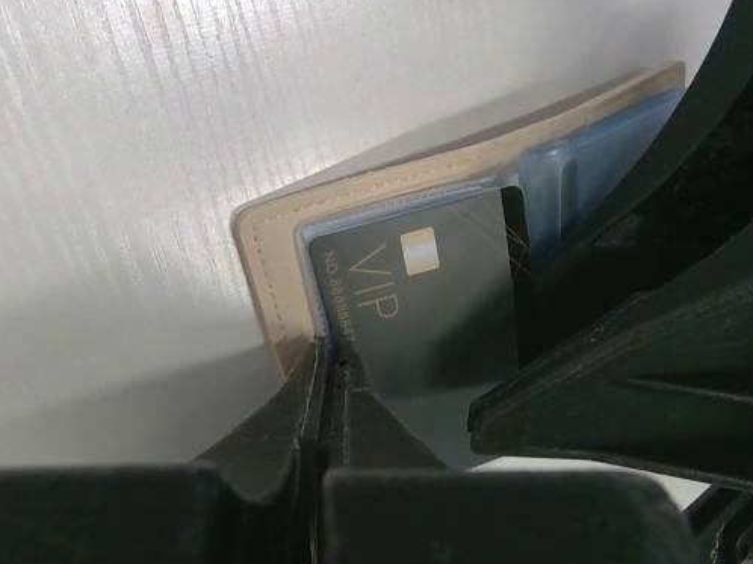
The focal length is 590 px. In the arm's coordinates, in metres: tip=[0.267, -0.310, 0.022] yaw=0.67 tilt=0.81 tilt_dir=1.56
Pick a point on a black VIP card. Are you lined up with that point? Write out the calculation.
Black VIP card: at (424, 288)
Spot straight below the gripper: (327, 358)
Error right in the picture ≈ 0.022 m
Error up in the picture ≈ 0.018 m
Picture right, in the arm's axes = (cos(yaw), sin(yaw)) = (cos(0.67), sin(0.67)) = (0.784, 0.621)
Picture up, in the arm's axes = (-sin(yaw), cos(yaw)) = (-0.621, 0.784)
Move = error right × picture right + error up × picture up = 0.022 × (0.784, 0.621) + 0.018 × (-0.621, 0.784) = (0.006, 0.028) m
New position = tip + move = (0.267, -0.310) + (0.006, 0.028) = (0.273, -0.282) m
Length of the move = √(0.006² + 0.028²) = 0.029 m
Lined up (within 0.02 m)? 0.029 ≥ 0.02, so no
